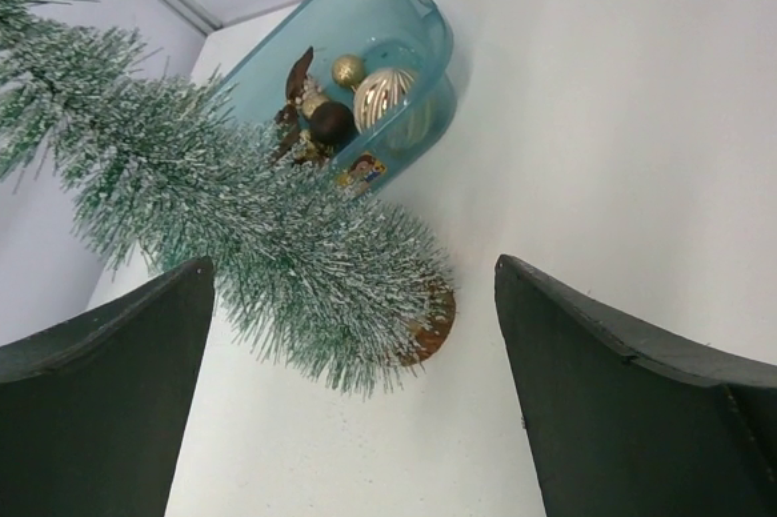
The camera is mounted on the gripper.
Operator: If the camera's view of one object were obstructed by the other after lining them up, which would be getting obstructed, the dark bauble or the frosted tree?
Robot: the dark bauble
Operator: First claim: the dark bauble is nearer the camera than the frosted tree. Second claim: the frosted tree is nearer the camera than the dark bauble. Which is true, the second claim or the first claim?
Robot: the second claim
